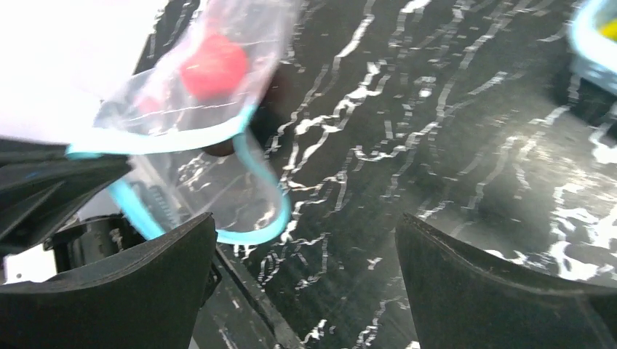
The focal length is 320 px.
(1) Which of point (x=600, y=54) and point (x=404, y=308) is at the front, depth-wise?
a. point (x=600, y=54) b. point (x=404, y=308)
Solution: a
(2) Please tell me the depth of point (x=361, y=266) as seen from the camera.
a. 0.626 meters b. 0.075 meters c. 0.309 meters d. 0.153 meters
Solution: c
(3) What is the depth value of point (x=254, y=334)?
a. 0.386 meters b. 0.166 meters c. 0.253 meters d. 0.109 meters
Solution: a
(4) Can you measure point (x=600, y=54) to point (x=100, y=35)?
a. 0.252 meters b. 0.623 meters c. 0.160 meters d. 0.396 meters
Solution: b
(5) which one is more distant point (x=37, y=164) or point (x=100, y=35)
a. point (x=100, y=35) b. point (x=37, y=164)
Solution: a
